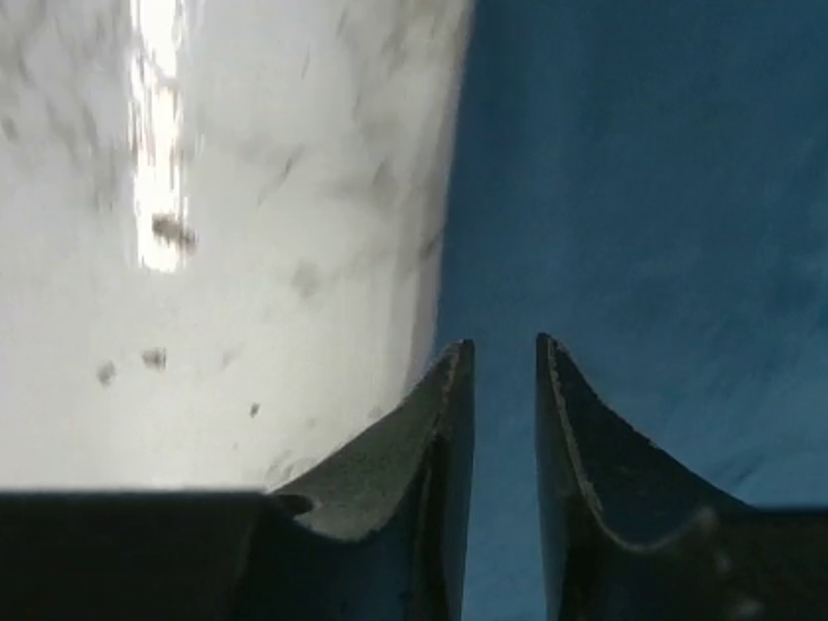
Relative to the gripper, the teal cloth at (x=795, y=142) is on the right.
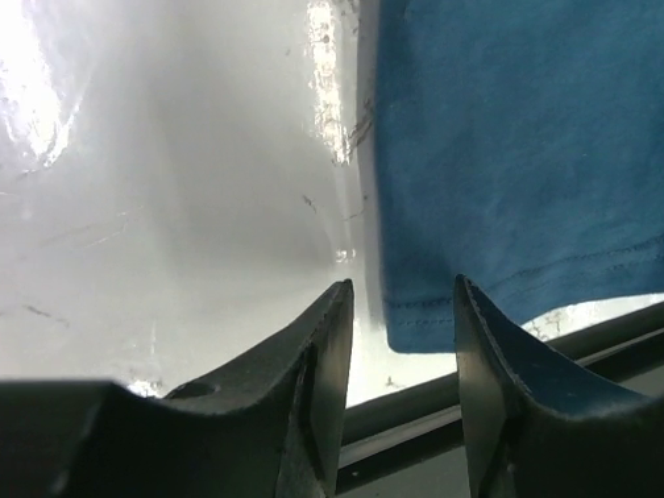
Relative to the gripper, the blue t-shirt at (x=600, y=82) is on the right.
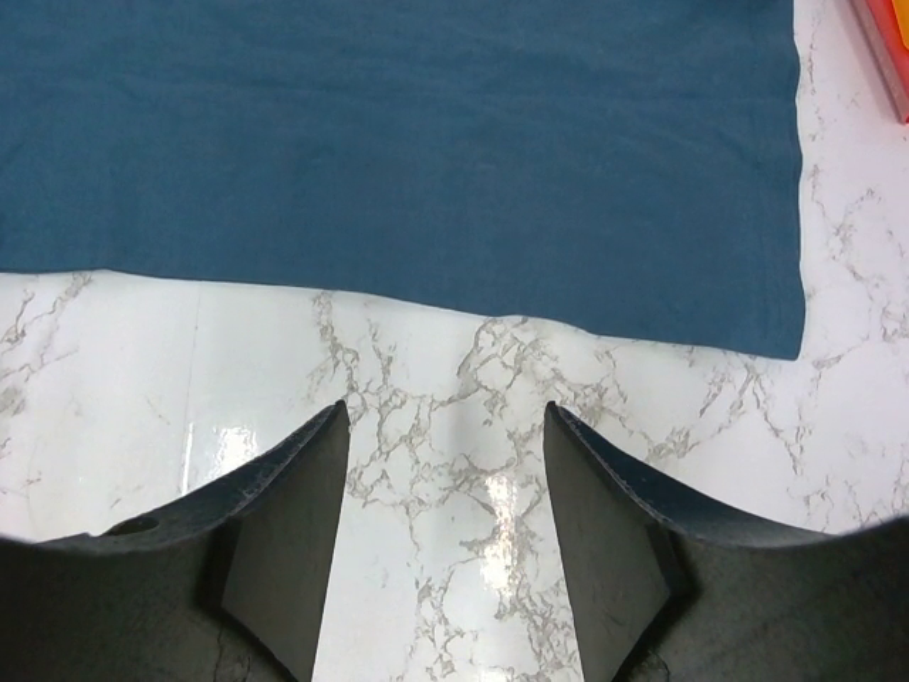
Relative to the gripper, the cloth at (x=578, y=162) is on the right.
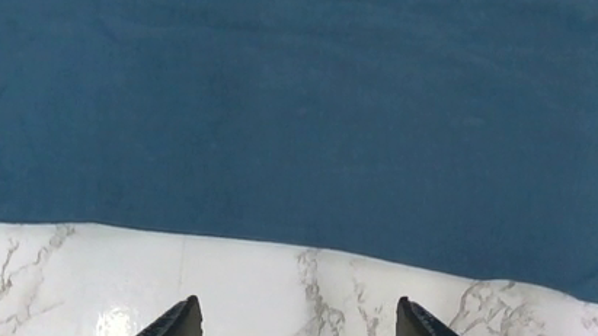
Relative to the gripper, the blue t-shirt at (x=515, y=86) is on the right.
